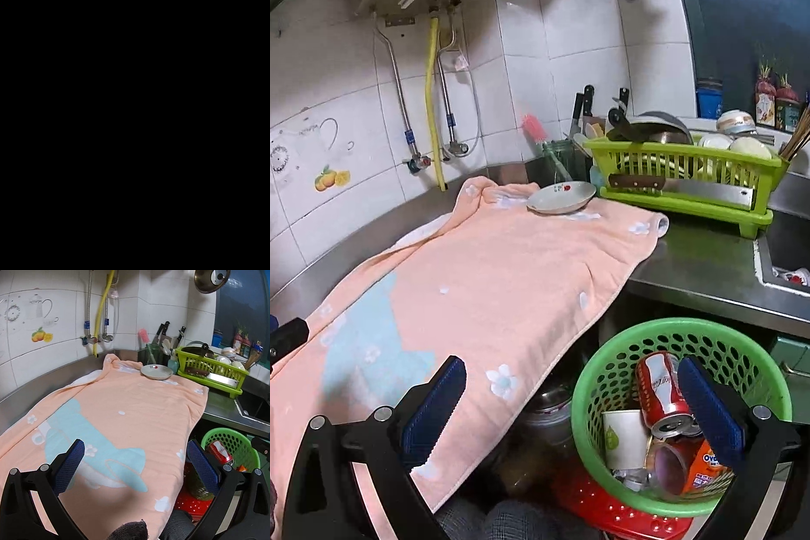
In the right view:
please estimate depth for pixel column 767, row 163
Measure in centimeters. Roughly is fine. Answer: around 32 cm
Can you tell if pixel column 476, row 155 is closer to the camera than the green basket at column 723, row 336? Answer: no
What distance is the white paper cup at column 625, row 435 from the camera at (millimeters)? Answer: around 284 mm
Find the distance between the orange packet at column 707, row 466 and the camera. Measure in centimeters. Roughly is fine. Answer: around 19 cm
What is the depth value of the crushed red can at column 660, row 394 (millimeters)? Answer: around 270 mm
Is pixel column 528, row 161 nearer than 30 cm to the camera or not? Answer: no
